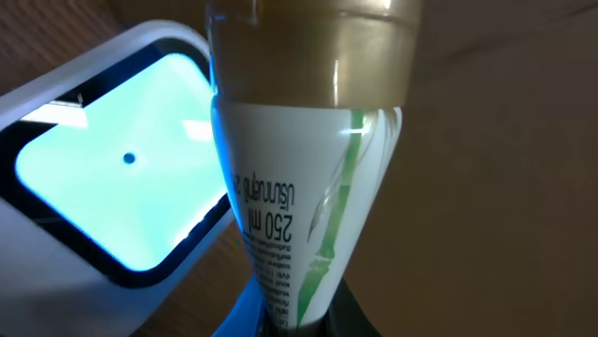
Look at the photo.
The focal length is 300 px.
point 509,109 camera depth (centimetres)	18
point 16,133 to the scanner at 111,183 dist (centimetres)	3
distance point 536,322 to point 240,190 (centimetres)	37
point 579,62 range from camera (centimetres)	15
deeper object, the scanner at 111,183 vs point 574,65	point 574,65
point 340,217 compared to point 16,133, nearer	point 340,217
point 240,190 camera distance (centimetres)	6
